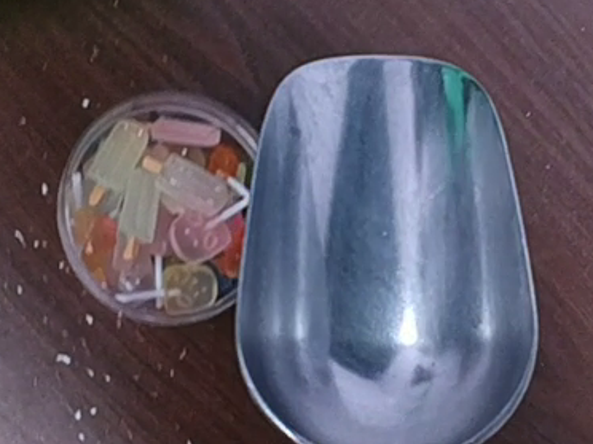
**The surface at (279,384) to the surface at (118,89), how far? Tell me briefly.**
About 196 mm apart.

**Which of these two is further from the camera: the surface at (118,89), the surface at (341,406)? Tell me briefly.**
Farther: the surface at (118,89)

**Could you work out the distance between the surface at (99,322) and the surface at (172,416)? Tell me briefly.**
My estimate is 52 mm.

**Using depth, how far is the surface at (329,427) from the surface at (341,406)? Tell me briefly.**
10 mm

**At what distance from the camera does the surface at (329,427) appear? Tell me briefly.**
Its depth is about 93 mm.

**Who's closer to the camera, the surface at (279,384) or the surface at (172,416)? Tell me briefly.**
The nearer one is the surface at (279,384).

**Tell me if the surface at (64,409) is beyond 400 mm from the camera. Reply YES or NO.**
NO

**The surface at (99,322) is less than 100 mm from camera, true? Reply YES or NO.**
NO

